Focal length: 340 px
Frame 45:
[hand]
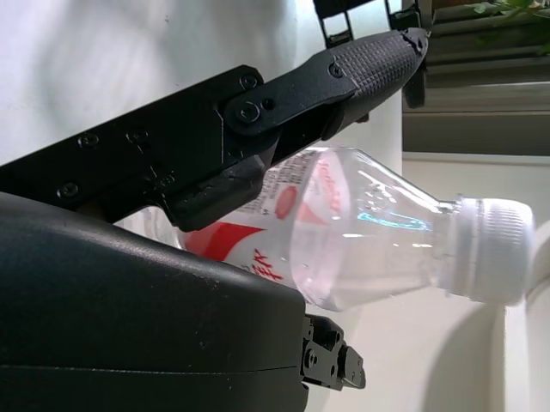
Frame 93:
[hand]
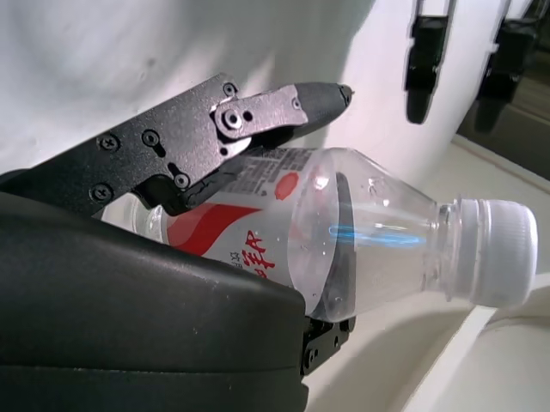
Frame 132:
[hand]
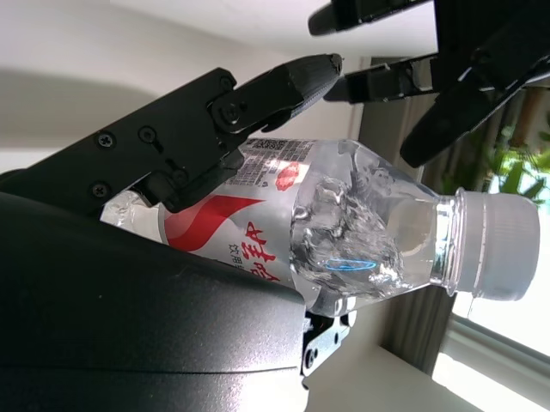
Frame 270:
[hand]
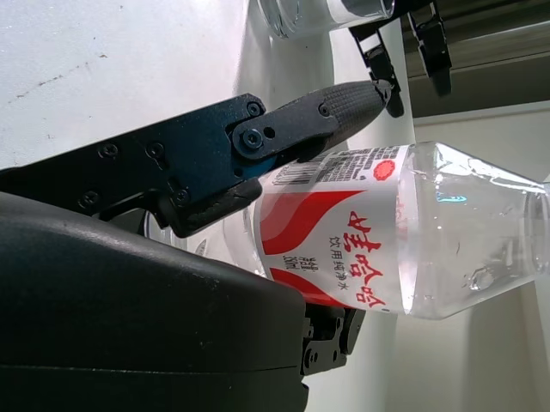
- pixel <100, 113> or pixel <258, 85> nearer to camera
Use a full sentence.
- Between pixel <100, 113> and pixel <258, 85>, the lens is nearest to pixel <100, 113>.
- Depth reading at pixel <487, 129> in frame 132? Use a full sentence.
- Pixel <487, 129> in frame 132 is at a depth of 169.9 cm.
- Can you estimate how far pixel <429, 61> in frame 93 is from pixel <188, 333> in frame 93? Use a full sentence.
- From pixel <188, 333> in frame 93 to pixel <429, 61> in frame 93 it is 29.1 cm.
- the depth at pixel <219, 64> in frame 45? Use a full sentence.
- From where the picture was taken, pixel <219, 64> in frame 45 is about 24.3 cm away.
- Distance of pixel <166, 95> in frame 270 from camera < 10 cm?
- no
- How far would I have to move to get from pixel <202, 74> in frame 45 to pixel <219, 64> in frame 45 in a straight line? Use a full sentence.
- As the crow flies, pixel <202, 74> in frame 45 to pixel <219, 64> in frame 45 is 2.3 cm.
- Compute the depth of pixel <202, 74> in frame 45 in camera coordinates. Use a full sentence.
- The image puts pixel <202, 74> in frame 45 at a depth of 22.7 cm.
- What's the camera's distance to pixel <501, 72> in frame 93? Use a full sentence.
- Pixel <501, 72> in frame 93 has a depth from the camera of 25.5 cm.
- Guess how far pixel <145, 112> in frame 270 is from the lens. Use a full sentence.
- Pixel <145, 112> in frame 270 sits 16.1 cm from the camera.
